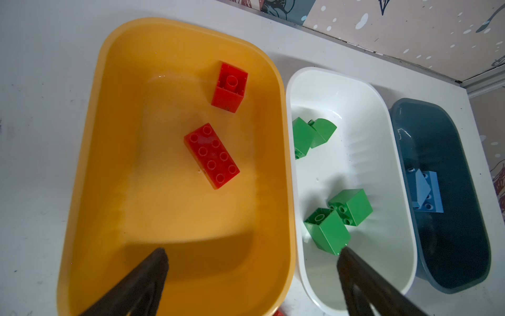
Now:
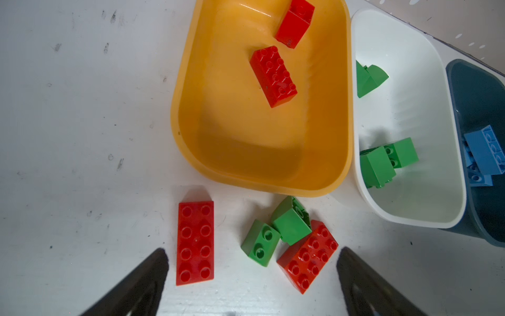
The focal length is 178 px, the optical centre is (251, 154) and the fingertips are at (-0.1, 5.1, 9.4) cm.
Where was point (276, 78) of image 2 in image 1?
[214, 164]
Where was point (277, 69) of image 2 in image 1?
[214, 153]
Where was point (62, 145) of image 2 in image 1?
out of view
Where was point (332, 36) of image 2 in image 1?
[269, 104]
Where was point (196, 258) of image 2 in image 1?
out of view
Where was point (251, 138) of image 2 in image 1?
[194, 232]
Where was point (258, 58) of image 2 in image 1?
[192, 140]
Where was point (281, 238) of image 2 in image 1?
out of view
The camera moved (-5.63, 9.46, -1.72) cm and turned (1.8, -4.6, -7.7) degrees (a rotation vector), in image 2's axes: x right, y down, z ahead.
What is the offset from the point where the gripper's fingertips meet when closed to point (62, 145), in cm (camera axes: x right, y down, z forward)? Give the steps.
In image 1: out of view, so can't triangulate
Depth ≈ 15.9 cm
Right of the camera = (x - centre x) · depth / focal length = (62 - 251) · 15.9 / 178 = -16.9 cm
Down from the camera = (y - centre y) · depth / focal length = (145 - 154) · 15.9 / 178 = -0.8 cm
Offset = (right, down, depth) - fingertips = (-16.9, -0.8, 15.9) - (-0.1, 5.1, 9.4) = (-16.8, -5.9, 6.5) cm
Between the fingers? no
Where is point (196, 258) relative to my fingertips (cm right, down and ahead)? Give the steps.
In image 1: out of view, so can't triangulate
Depth ≈ 15.6 cm
Right of the camera ≈ -4.9 cm
Down from the camera ≈ 8.6 cm
Offset = (right, down, depth) - fingertips = (-4.9, 8.6, 15.6) - (-0.1, 5.1, 9.4) = (-4.8, 3.5, 6.2) cm
Between the fingers? no
